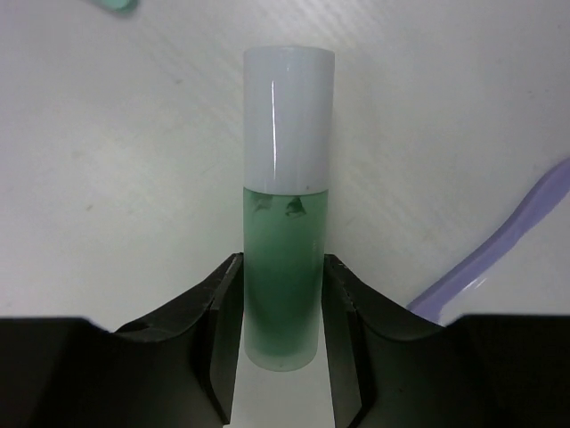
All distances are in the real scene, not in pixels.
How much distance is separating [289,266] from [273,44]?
0.095 metres

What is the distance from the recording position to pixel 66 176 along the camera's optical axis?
16.8 cm

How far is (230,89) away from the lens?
0.155 metres

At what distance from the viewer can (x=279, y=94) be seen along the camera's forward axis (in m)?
0.107

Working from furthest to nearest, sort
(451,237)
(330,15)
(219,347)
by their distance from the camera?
(451,237) → (330,15) → (219,347)

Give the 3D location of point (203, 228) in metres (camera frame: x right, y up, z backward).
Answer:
(-0.038, -0.008, -0.171)

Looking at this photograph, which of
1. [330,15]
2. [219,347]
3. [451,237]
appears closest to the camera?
[219,347]

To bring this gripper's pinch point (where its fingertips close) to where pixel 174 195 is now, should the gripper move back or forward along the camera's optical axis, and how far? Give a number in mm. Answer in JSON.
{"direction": "forward", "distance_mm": 19}

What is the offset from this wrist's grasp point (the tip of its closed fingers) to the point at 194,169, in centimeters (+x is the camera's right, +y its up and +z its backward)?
(-4.1, 4.1, -1.5)

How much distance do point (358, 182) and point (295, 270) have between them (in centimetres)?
6.0

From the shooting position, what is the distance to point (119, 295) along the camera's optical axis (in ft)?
0.597

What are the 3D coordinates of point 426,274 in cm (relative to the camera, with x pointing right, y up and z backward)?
(7.1, -3.0, -17.1)

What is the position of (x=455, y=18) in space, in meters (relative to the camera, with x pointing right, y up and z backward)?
(0.072, 0.081, -0.144)

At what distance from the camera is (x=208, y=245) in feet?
0.568

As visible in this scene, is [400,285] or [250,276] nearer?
[250,276]

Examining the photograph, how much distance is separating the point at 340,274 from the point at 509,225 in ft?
0.333

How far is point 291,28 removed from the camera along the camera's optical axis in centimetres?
14.8

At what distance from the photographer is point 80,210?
17.2 centimetres

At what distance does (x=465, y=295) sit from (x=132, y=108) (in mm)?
183

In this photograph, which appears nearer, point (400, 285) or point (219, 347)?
point (219, 347)

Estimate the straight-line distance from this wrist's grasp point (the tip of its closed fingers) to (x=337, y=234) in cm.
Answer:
3.4

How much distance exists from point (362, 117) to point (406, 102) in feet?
0.065

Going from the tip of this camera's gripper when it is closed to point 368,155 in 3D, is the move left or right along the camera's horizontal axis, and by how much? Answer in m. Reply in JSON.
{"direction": "right", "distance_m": 0.039}

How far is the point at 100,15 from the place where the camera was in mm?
150

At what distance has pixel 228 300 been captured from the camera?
0.342ft

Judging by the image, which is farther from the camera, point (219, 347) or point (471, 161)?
point (471, 161)
